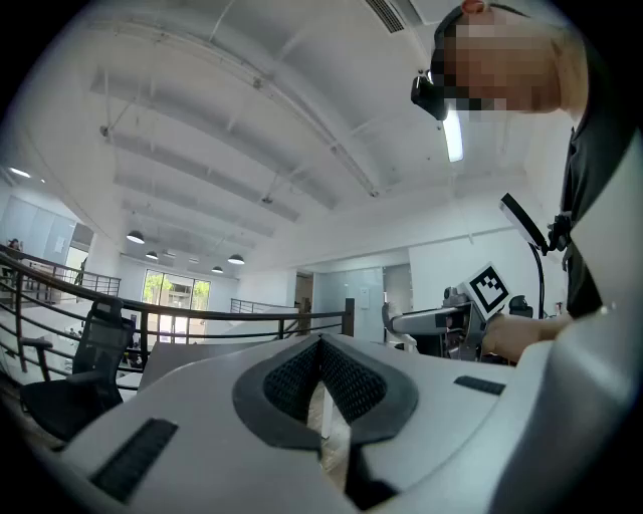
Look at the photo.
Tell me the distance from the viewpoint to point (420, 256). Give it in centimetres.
241.1
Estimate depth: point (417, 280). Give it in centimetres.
237.2
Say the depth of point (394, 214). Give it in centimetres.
284.9
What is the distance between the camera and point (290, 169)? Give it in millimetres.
2870
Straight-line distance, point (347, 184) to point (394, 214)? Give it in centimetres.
125.7
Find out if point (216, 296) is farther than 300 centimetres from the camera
yes
